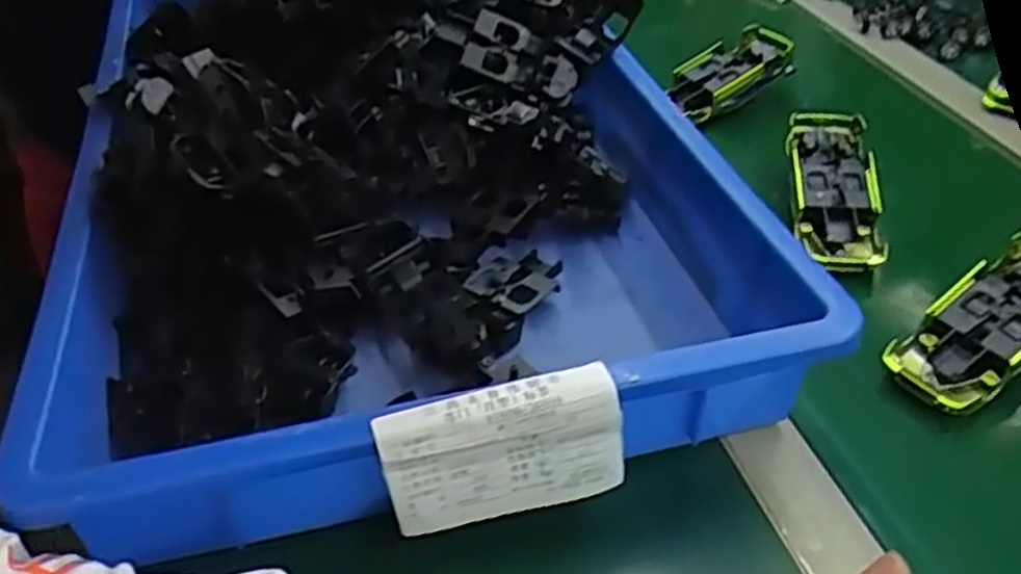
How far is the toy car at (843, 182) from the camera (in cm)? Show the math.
Edges: (825, 112), (845, 272)
Physical size ≈ 11.2 cm
Apparent size = √((845 − 825)² + (272 − 112)²) = 161 px
Focal length ≈ 830 px
Distance from the camera = focal length × physical size ÷ apparent size = 830 × 11.2 ÷ 161 = 57.7 cm
